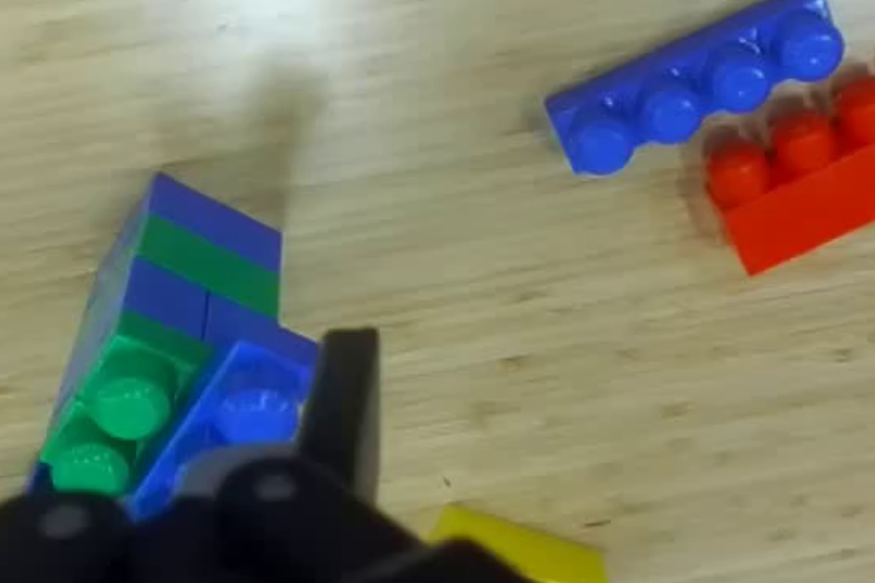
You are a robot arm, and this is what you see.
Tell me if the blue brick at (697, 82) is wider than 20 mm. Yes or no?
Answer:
Yes.
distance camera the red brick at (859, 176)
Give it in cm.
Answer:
The red brick at (859, 176) sits about 52.5 cm away.
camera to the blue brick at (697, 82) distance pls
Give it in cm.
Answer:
About 49.9 cm from the camera.
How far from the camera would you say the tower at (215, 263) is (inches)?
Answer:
Somewhere near 18.8 in.
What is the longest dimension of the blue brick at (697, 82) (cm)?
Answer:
Looks like 12.4 cm.
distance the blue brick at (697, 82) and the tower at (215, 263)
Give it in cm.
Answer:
The distance is about 21.5 cm.
